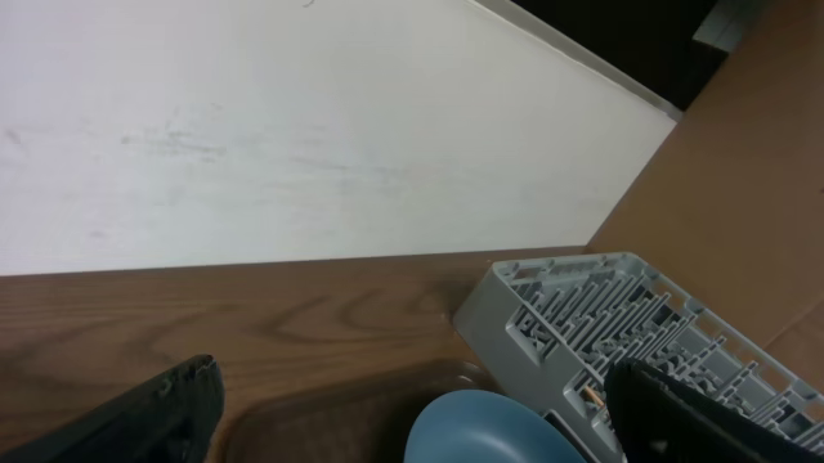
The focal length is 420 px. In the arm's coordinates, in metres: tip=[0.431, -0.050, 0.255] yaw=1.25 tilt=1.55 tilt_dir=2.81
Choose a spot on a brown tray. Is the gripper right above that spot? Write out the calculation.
Brown tray: at (341, 423)
Going straight down, the gripper lands: below the picture
Error right in the picture ≈ 0.043 m
Error up in the picture ≈ 0.186 m
Picture right, in the arm's axes = (cos(yaw), sin(yaw)) = (cos(1.25), sin(1.25)) = (0.315, 0.949)
Picture up, in the arm's axes = (-sin(yaw), cos(yaw)) = (-0.949, 0.315)
Move = error right * picture right + error up * picture up = 0.043 * (0.315, 0.949) + 0.186 * (-0.949, 0.315) = (-0.163, 0.099) m
Target = tip + move = (0.431, -0.050) + (-0.163, 0.099) = (0.268, 0.049) m
Distance to move = sqrt((-0.163)^2 + 0.099^2) = 0.191 m
Lined up (within 0.02 m)? 0.191 >= 0.02, so no
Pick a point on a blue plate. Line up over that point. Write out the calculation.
Blue plate: at (477, 428)
Going straight down, the gripper lands: below the picture
Error right in the picture ≈ 0.171 m
Error up in the picture ≈ 0.204 m
Picture right, in the arm's axes = (cos(yaw), sin(yaw)) = (cos(1.25), sin(1.25)) = (0.315, 0.949)
Picture up, in the arm's axes = (-sin(yaw), cos(yaw)) = (-0.949, 0.315)
Move = error right * picture right + error up * picture up = 0.171 * (0.315, 0.949) + 0.204 * (-0.949, 0.315) = (-0.140, 0.227) m
Target = tip + move = (0.431, -0.050) + (-0.140, 0.227) = (0.291, 0.177) m
Distance to move = sqrt((-0.140)^2 + 0.227^2) = 0.267 m
Lined up before the move (within 0.02 m)? 0.267 >= 0.02, so no
